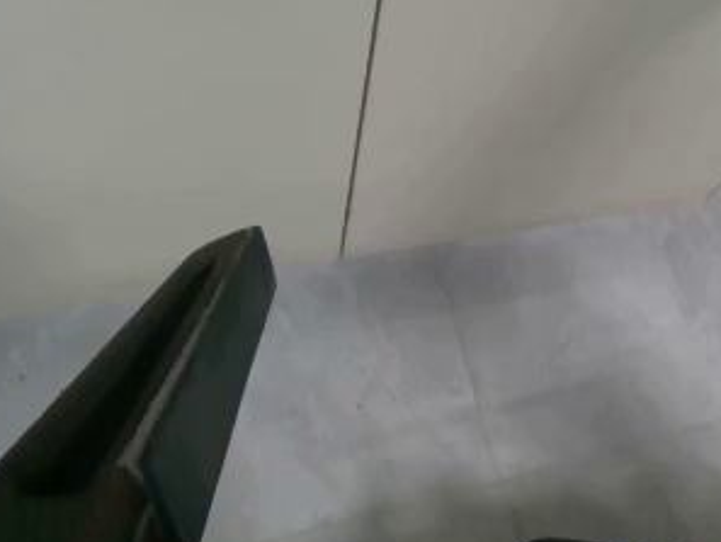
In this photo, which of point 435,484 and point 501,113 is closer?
point 501,113

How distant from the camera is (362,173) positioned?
0.567 meters

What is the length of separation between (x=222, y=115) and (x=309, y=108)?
0.164ft

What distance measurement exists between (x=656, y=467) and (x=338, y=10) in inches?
22.99

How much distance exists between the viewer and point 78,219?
52.7cm

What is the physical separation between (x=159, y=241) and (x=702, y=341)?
57.8cm

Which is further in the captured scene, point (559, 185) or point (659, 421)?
point (659, 421)

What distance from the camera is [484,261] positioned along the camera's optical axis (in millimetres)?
831

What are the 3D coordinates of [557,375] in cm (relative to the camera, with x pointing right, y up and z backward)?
(20.4, -10.8, -79.6)

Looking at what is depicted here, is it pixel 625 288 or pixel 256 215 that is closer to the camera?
pixel 256 215

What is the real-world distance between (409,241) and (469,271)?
0.140 m

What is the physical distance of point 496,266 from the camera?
830 mm

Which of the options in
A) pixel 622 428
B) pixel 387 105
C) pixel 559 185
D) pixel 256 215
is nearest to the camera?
pixel 387 105

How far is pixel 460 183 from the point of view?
624 mm

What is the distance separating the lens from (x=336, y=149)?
0.529 m

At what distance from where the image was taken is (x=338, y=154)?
1.757 feet

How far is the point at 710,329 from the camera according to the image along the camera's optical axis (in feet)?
2.728

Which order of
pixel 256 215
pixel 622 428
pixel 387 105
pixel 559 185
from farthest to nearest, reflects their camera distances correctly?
pixel 622 428 → pixel 559 185 → pixel 256 215 → pixel 387 105

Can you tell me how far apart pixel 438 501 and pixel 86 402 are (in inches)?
26.95

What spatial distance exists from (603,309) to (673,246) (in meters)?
0.125

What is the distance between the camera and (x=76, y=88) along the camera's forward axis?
415mm

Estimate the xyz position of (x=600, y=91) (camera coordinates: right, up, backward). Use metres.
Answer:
(0.170, 0.128, -0.543)

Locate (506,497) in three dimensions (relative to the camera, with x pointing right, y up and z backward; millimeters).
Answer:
(141, -218, -747)
